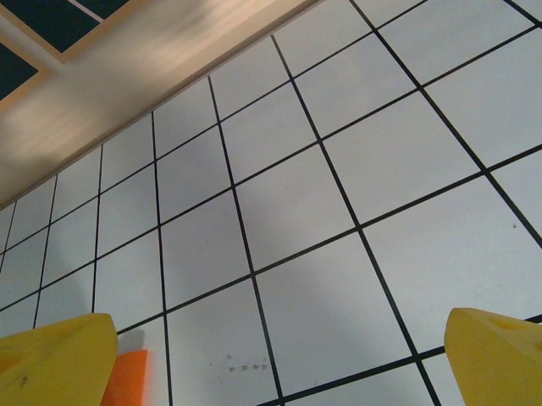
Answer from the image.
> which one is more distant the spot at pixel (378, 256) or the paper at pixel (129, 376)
The paper at pixel (129, 376).
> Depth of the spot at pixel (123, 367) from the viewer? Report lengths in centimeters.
31.4 centimeters.
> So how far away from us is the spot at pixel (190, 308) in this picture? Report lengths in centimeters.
30.9 centimeters.
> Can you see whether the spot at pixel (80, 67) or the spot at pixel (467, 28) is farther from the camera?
The spot at pixel (80, 67).
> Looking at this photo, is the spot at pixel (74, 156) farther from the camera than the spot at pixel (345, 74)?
Yes.
